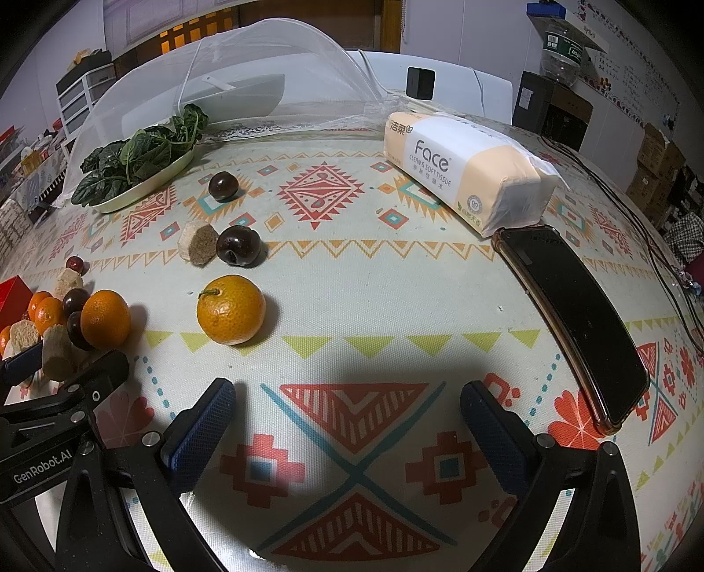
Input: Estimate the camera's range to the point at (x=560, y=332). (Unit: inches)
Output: 4.8
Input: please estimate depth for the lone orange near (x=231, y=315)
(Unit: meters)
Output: 0.109
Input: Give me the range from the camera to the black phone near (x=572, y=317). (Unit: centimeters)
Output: 12.3
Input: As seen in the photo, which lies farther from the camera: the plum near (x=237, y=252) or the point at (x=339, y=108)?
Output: point at (x=339, y=108)
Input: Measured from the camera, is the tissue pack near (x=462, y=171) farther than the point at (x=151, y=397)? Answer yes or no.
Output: yes
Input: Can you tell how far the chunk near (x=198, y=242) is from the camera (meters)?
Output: 0.147
